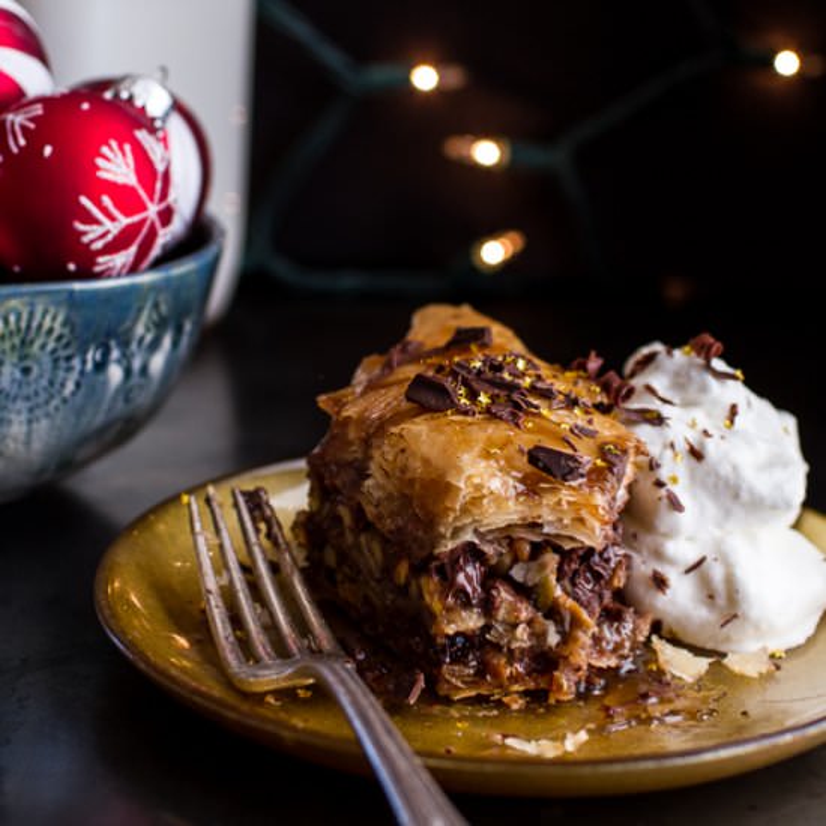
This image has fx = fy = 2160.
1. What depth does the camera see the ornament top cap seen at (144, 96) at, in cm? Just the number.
56.5
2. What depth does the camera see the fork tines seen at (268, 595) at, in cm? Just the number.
47.3
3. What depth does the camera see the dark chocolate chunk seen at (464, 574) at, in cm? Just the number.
44.8
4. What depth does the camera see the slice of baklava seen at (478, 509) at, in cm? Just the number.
43.9
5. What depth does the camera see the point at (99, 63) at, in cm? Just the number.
73.6
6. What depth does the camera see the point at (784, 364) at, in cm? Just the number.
79.7
